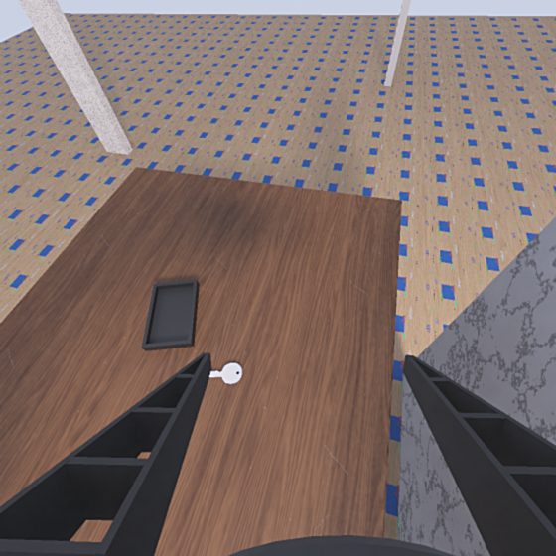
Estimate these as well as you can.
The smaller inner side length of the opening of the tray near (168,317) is 5.2 centimeters.
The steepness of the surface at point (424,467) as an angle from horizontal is 90 degrees.
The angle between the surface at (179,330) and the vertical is 90 degrees.
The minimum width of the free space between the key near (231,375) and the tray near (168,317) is 3.5 centimeters.
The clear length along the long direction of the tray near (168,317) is 8.4 centimeters.
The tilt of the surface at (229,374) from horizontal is 0 degrees.
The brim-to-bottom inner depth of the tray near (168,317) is 0.8 centimeters.
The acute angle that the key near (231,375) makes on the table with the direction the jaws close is 11 degrees.
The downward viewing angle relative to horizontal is 55 degrees.
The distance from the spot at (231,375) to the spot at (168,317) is 12.0 centimeters.
